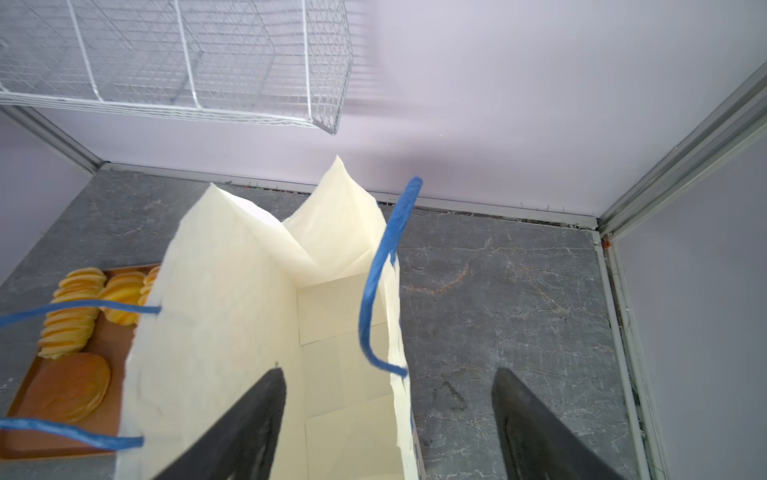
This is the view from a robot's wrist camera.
### If the hand keeps moving straight where it points, how far until the fingertips are level with the paper bag near [347, 415] (cm)?
Approximately 15.4 centimetres.

### Estimate how far the paper bag near [347, 415] sits to the left or right of the gripper tips. Report lengths in cm.
5.0 centimetres to the left.

